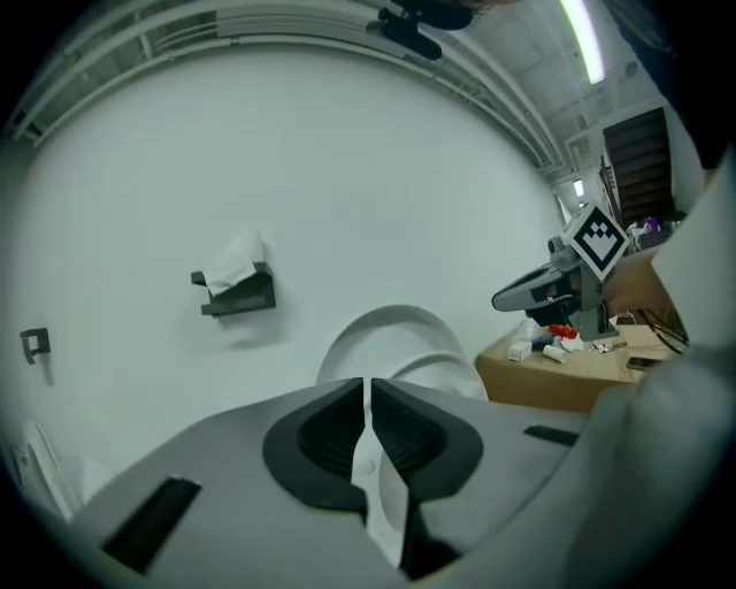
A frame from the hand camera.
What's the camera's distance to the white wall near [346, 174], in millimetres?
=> 504 millimeters.
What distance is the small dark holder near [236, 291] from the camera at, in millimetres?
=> 324 millimeters.
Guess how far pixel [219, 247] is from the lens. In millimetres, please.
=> 363 millimeters.
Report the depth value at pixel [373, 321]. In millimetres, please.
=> 313 millimeters.
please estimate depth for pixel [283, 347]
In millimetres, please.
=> 416 millimeters.
